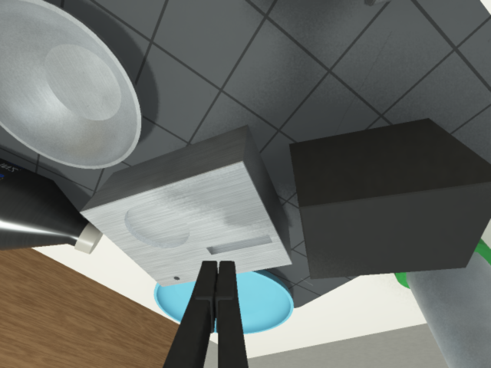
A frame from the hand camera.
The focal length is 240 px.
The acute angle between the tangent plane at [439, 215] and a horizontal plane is 0 deg.
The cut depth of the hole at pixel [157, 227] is 5mm.
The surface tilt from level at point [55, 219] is 69 deg.
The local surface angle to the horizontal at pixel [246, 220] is 0 deg.
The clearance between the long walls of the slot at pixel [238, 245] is 10mm.
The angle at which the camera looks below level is 52 deg.
